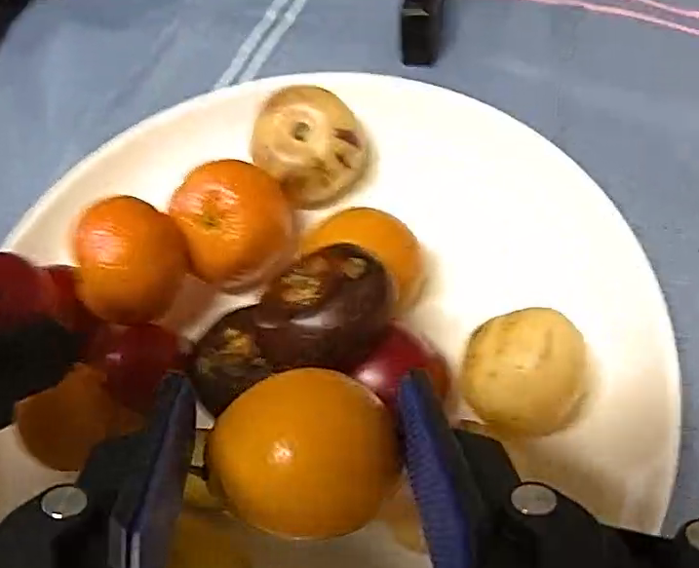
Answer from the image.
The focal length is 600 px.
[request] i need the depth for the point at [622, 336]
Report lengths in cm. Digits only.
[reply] 17.0
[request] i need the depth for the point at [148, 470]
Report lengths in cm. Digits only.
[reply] 8.8
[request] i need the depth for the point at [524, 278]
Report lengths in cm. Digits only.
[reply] 19.9
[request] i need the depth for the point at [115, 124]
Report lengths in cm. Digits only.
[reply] 29.0
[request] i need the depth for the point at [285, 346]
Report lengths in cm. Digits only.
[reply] 15.8
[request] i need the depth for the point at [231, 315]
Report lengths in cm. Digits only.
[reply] 19.6
